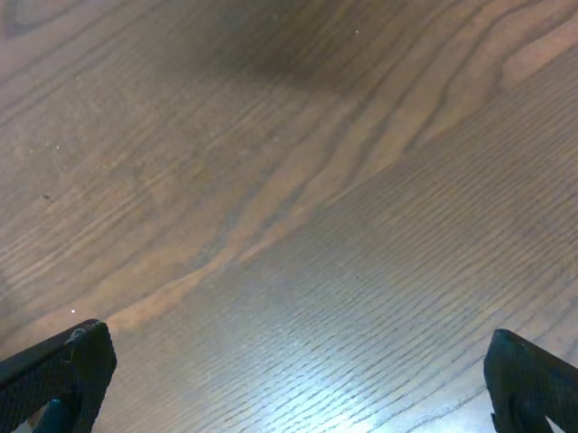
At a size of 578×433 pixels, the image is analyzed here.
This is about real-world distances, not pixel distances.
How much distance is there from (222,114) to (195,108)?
0.021 m

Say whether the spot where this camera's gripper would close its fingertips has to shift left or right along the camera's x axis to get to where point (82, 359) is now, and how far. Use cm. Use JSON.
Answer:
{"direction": "left", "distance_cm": 4.6}

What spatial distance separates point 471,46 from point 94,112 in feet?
0.939

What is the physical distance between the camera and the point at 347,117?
0.282 metres

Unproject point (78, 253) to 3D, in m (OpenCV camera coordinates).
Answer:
(-0.165, 0.029, 0.308)

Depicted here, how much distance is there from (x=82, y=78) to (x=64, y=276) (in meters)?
0.157

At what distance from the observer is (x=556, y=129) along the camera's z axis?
0.862ft

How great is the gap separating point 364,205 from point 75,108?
0.238m

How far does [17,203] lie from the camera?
31.6 centimetres

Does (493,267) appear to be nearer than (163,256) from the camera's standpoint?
Yes

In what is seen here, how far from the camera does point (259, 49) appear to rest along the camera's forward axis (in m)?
0.291

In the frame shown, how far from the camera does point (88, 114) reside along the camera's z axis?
0.308 metres

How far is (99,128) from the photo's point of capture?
1.007ft

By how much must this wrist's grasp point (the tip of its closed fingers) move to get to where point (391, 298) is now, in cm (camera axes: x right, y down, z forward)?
(7.2, 2.4, 18.2)

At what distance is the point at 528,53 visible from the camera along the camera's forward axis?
0.265 meters

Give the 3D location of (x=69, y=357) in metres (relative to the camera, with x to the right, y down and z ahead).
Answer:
(-0.045, 0.029, 0.081)

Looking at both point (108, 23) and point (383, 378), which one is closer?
point (383, 378)

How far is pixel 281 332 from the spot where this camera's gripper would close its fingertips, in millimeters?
198

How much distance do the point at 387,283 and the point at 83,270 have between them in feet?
0.765

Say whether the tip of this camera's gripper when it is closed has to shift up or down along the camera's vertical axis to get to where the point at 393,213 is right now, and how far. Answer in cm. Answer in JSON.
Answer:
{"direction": "up", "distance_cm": 3.7}

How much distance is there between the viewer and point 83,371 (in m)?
0.086

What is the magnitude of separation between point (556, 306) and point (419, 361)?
0.329 ft

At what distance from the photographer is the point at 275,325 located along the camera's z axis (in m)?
0.287

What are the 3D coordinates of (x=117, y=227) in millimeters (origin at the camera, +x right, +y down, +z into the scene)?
(-133, 9, 304)
